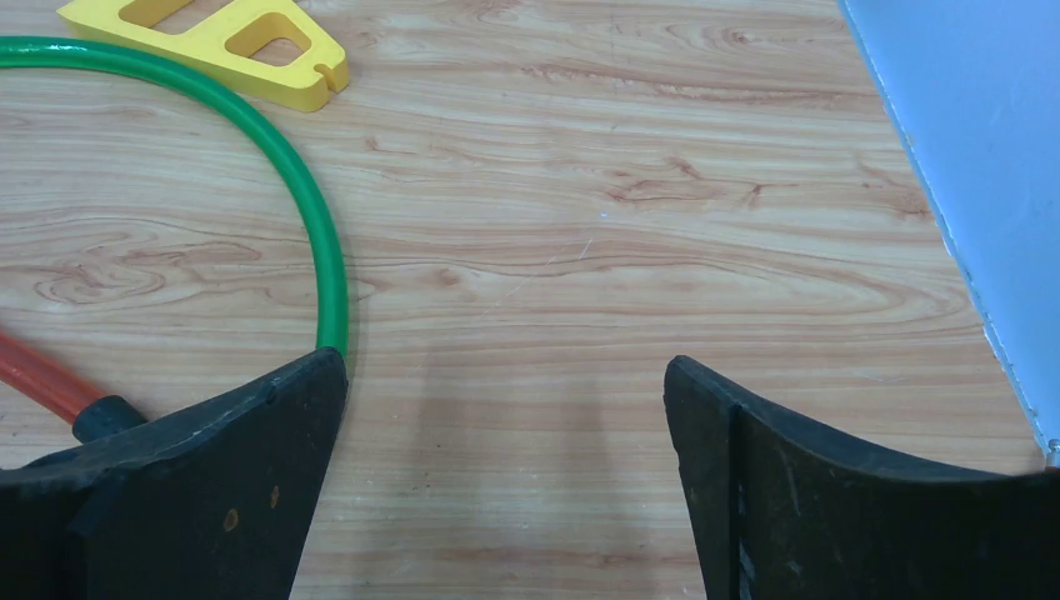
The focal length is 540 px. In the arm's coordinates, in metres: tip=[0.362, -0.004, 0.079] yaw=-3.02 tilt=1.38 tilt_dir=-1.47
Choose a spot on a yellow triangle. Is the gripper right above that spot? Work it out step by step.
Yellow triangle: pixel (219, 44)
Spot straight below the gripper: (489, 426)
Gap right in the image ~ -0.139 m
Gap up in the image ~ 0.175 m
Image right, in the arm's axes = (cos(yaw), sin(yaw)) = (cos(-3.02), sin(-3.02)) = (-0.993, -0.121)
Image up, in the arm's axes = (-sin(yaw), cos(yaw)) = (0.121, -0.993)
Move = gap right * image right + gap up * image up = -0.139 * (-0.993, -0.121) + 0.175 * (0.121, -0.993) = (0.159, -0.157) m
New position = tip + move = (0.362, -0.004) + (0.159, -0.157) = (0.521, -0.161) m
Length of the move = sqrt(0.159**2 + (-0.157)**2) = 0.223 m
Lined up (within 0.02 m)? 0.223 >= 0.02, so no
